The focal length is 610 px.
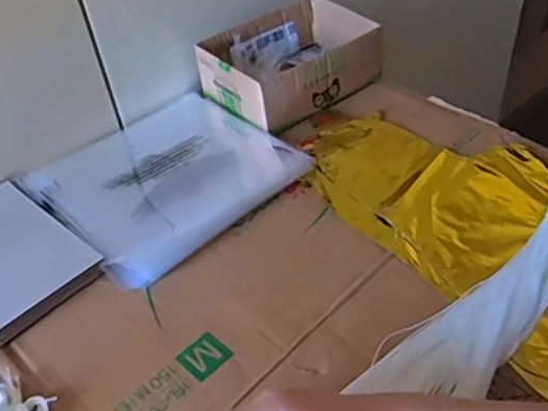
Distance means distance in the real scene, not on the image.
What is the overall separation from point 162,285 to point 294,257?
11.8 cm

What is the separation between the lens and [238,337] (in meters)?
0.500

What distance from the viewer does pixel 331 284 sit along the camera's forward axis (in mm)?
528

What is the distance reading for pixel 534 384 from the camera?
1.498 feet

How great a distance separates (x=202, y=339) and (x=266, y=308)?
0.057 m

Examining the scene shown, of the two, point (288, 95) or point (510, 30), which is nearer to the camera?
point (288, 95)

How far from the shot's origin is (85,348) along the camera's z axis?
50.7cm

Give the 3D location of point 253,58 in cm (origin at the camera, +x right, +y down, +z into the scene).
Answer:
(-2.6, -18.5, 77.0)

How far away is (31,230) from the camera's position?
596mm

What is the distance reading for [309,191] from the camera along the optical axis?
616mm

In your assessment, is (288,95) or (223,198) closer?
(223,198)

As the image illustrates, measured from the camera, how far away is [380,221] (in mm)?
578

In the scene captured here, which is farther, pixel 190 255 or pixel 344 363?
pixel 190 255

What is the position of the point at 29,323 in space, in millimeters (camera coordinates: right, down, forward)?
(-201, 98, 534)

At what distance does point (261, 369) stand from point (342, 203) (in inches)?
7.61

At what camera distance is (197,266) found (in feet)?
1.843

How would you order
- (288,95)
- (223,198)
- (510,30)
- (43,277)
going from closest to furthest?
(43,277)
(223,198)
(288,95)
(510,30)

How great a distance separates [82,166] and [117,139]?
2.36 inches

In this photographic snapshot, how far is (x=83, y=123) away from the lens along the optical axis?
0.695 m

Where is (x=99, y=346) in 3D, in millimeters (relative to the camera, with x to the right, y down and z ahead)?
(-139, 113, 508)

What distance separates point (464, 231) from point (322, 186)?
151mm

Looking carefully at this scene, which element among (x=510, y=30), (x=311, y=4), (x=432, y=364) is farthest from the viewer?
(x=510, y=30)

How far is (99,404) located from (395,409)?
0.228 meters
